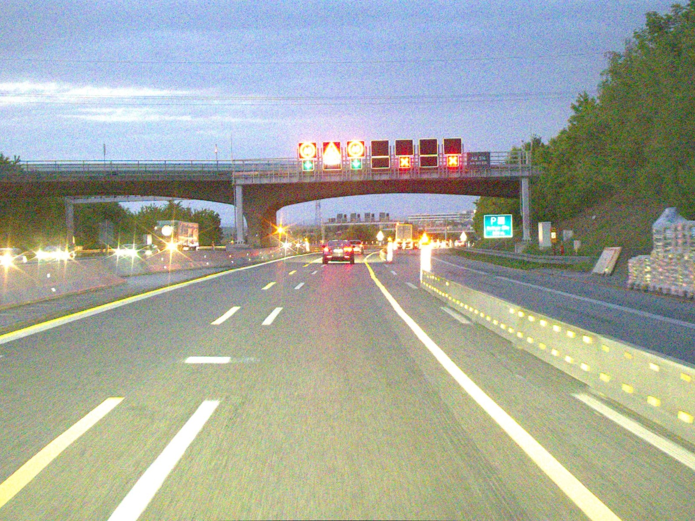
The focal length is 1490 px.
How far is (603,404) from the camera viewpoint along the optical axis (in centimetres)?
1364

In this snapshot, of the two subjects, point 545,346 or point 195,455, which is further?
point 545,346

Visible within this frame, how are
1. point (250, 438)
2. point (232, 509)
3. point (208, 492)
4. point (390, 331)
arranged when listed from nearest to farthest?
point (232, 509) < point (208, 492) < point (250, 438) < point (390, 331)

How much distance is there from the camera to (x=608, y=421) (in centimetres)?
1243

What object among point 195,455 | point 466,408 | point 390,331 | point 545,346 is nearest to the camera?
point 195,455

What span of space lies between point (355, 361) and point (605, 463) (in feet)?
27.2

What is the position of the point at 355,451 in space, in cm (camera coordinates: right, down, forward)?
(5, 136, 1069)

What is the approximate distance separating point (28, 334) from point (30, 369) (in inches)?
241

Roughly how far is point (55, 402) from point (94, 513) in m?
5.58

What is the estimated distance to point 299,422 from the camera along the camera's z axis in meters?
12.4

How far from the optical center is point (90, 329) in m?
24.1

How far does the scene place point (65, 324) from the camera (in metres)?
25.6

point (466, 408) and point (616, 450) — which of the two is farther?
point (466, 408)

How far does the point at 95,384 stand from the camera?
50.3 ft

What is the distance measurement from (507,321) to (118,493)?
47.0 feet

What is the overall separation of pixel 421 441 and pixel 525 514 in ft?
9.43

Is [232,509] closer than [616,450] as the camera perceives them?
Yes

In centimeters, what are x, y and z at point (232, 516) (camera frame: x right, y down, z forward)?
(-63, 139, 809)

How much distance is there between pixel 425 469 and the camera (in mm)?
9803

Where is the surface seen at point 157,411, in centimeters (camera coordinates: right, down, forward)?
(-167, 132, 1309)

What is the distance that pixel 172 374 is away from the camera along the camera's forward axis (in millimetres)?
16522

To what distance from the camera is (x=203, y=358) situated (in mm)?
18651

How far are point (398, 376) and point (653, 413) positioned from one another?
452cm
